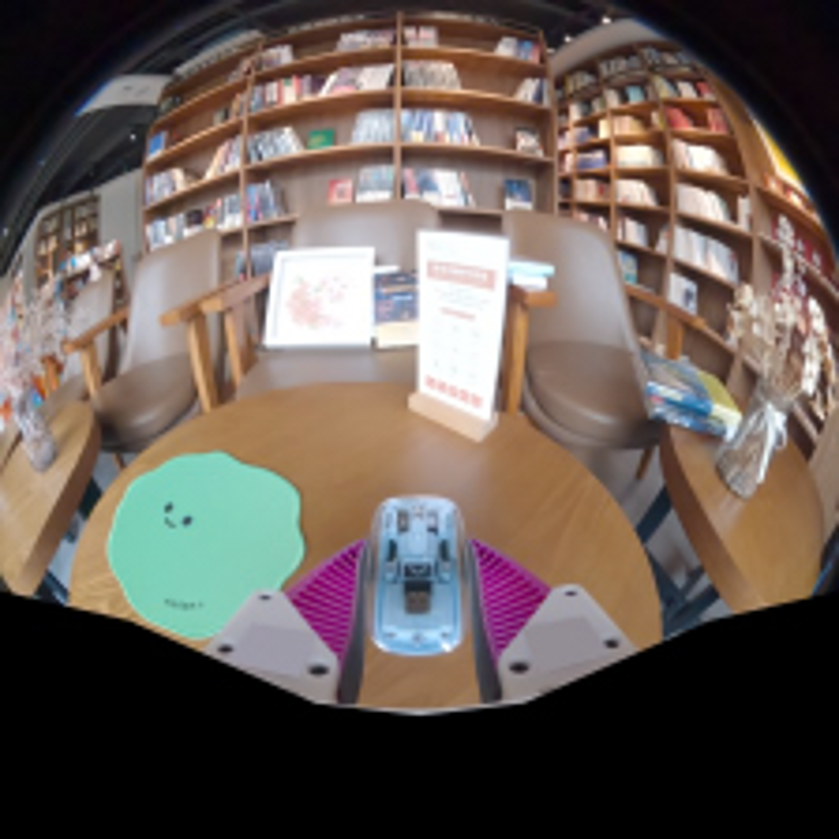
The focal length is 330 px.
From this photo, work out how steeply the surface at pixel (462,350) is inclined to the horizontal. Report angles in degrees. 90
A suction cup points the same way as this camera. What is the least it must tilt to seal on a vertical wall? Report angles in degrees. 35
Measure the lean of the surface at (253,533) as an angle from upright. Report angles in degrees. 89
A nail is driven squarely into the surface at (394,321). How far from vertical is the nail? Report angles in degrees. 52
